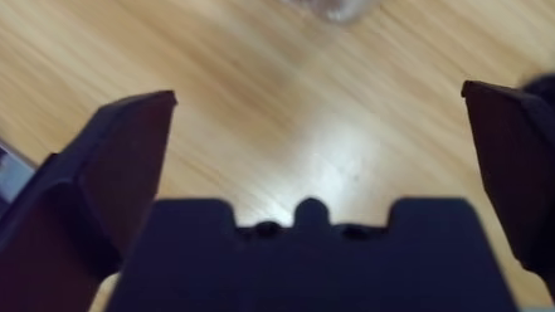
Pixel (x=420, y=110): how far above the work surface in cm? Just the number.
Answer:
0.0
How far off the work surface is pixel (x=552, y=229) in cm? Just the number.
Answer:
28.0
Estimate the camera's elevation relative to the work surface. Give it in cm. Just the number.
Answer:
35.6
